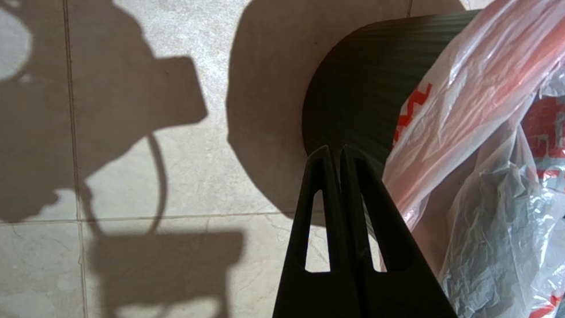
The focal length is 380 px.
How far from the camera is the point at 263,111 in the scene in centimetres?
37.2

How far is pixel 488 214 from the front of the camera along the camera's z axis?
13.2cm

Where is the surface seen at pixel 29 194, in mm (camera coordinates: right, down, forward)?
(-220, 31, 335)

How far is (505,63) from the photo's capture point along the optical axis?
126 millimetres

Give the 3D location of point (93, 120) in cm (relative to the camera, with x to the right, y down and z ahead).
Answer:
(-16.3, -3.3, 33.1)

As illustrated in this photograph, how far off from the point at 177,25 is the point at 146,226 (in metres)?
0.191

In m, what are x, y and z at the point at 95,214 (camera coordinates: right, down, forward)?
(-0.175, 0.052, 0.356)

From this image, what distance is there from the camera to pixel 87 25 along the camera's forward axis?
308 mm

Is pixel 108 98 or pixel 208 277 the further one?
pixel 208 277

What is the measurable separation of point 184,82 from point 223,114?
0.045 meters

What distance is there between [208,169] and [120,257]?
12.4cm

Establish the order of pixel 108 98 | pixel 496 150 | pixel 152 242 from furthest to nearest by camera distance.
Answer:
pixel 152 242
pixel 108 98
pixel 496 150

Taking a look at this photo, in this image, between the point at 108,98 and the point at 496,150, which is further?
the point at 108,98

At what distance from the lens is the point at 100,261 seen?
0.372 m

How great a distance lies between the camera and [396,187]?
15.1 cm

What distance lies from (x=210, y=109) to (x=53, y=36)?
132mm

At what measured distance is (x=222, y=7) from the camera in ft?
1.094

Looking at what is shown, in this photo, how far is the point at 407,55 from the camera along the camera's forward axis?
0.260 meters

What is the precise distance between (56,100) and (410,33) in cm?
28.8

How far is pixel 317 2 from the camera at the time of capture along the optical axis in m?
0.357

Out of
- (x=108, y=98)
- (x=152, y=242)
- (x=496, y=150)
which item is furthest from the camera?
(x=152, y=242)

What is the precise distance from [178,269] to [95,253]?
82 mm

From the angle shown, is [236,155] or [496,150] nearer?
[496,150]
